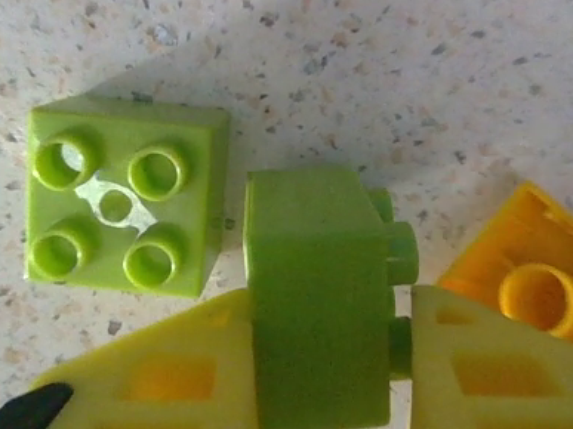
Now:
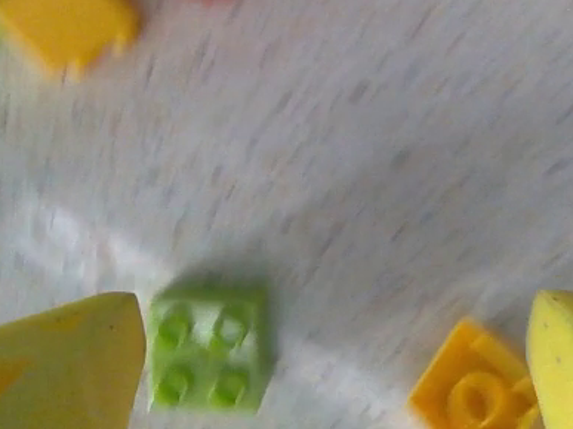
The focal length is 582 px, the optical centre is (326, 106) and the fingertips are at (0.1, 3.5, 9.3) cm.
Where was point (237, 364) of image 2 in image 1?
[171, 225]
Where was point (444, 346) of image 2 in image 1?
[495, 219]
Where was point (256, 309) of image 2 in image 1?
[210, 143]
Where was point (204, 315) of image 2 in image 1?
[123, 143]
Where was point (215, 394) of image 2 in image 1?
[132, 266]
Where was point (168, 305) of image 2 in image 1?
[65, 121]
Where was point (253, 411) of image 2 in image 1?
[193, 296]
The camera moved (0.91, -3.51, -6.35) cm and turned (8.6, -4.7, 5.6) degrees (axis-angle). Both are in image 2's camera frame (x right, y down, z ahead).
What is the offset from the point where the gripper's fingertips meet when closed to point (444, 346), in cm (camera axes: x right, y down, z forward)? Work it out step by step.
Same point in image 1: (495, 219)
Lens distortion: small
Corrected for the turn = (495, 219) rotated by (-8.6, 4.7, -5.6) degrees = (572, 297)
Parallax in x = 572 − 444 = 128 px
Pixels from centre = 572 − 326 = 246 px
Depth = (focal length × move right − pixels from centre × move ahead) / parallax = (582 × 0.91 − 246 × (-6.35)) / 128 = (529.62 − (-1562.1)) / 128 = 2091.72 / 128 = 16.3 cm
Right of the camera = (x − centre x) × depth / focal length = (444 − 326) × 16.3 / 582 = 3.3 cm
Down from the camera = (y − centre y) × depth / focal length = (346 − 106) × 16.3 / 582 = 6.7 cm
Offset = (right, down, depth) − fingertips = (3.3, 6.7, 16.3) − (0.1, 3.5, 9.3) = (3.2, 3.2, 7.0) cm
Would closing now pinch that exact spot? no
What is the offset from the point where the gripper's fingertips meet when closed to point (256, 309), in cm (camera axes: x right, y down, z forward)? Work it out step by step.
Same point in image 1: (210, 143)
Lens distortion: small
Corrected for the turn = (210, 143) rotated by (-8.6, 4.7, -5.6) degrees = (265, 240)
Parallax in y = 240 − 309 = -69 px
Pixels from centre = 240 − 106 = 134 px
Depth = (focal length × move down − pixels from centre × move ahead) / parallax = (582 × (-3.51) − 134 × (-6.35)) / (-69) = (-2042.82 − (-850.9)) / (-69) = -1191.92 / (-69) = 17.3 cm
Right of the camera = (x − centre x) × depth / focal length = (256 − 326) × 17.3 / 582 = -2.1 cm
Down from the camera = (y − centre y) × depth / focal length = (309 − 106) × 17.3 / 582 = 6.0 cm
Offset = (right, down, depth) − fingertips = (-2.1, 6.0, 17.3) − (0.1, 3.5, 9.3) = (-2.2, 2.5, 8.0) cm
Would closing now pinch that exact spot? no
